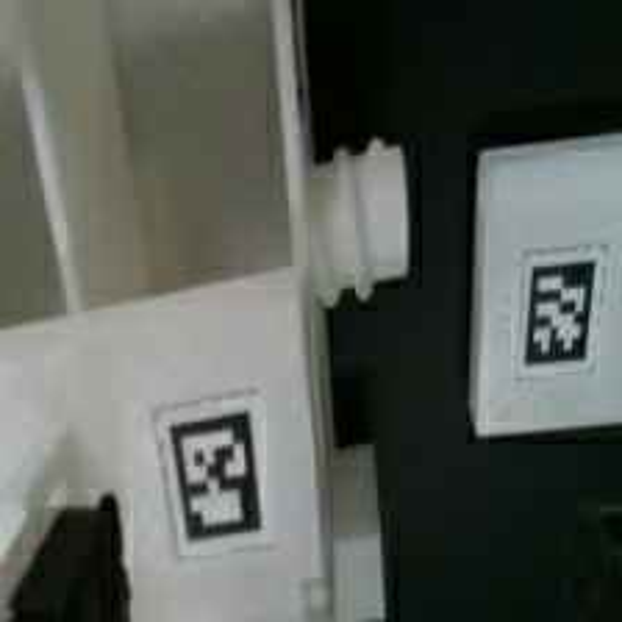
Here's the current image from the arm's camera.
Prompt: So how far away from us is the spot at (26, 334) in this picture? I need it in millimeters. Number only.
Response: 110

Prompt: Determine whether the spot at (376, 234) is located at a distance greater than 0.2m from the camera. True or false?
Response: False.

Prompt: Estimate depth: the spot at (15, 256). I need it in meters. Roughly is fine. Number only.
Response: 0.16

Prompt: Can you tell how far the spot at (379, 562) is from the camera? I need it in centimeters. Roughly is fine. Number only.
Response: 15

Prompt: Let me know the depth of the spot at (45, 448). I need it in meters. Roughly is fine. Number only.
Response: 0.11

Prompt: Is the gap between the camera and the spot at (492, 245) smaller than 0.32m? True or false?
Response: True.

